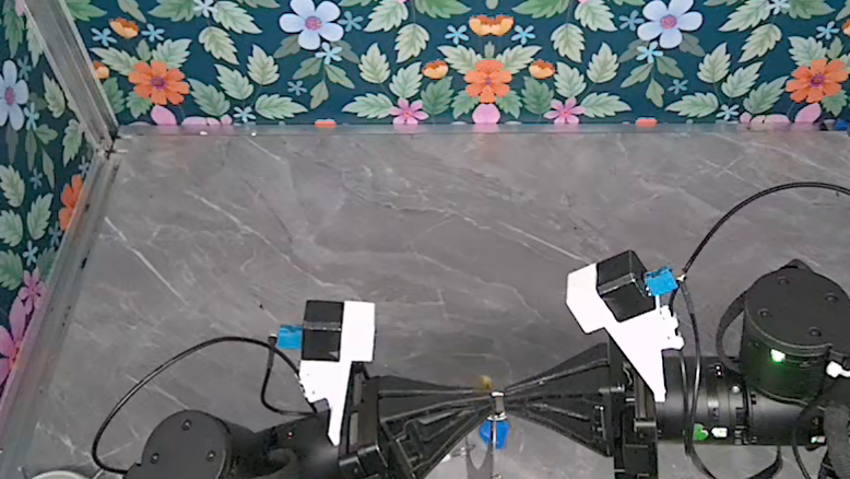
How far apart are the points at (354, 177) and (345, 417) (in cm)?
65.8
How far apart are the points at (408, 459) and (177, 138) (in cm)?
84.4
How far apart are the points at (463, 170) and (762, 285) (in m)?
0.74
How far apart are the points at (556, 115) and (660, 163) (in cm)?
17.6
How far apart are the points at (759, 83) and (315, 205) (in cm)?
68.8
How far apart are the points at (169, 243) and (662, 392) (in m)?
0.79
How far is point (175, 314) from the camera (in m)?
1.03
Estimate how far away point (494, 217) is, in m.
1.13
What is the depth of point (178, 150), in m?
1.21
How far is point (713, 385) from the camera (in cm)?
50.6
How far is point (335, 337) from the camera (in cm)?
50.6
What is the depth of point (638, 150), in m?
1.22
